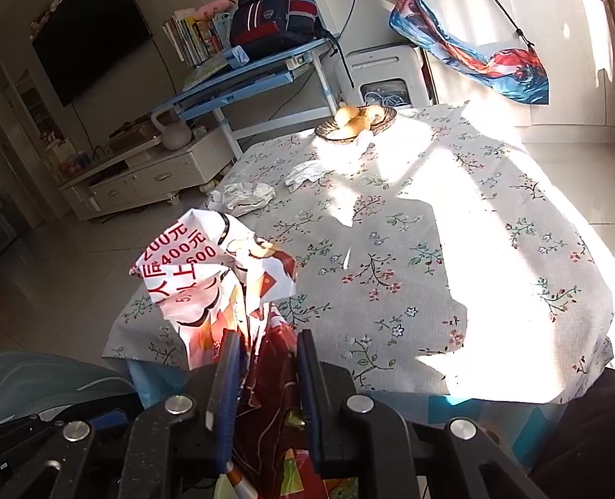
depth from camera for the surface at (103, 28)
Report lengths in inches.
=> Approximately 58.1 inches
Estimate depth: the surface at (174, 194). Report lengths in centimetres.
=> Approximately 182.8 centimetres
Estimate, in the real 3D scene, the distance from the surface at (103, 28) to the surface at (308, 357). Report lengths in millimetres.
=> Approximately 2352 millimetres
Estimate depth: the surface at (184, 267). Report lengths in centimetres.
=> Approximately 13.0 centimetres
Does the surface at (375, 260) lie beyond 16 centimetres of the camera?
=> Yes
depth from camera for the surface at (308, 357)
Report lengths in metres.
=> Approximately 0.098 metres
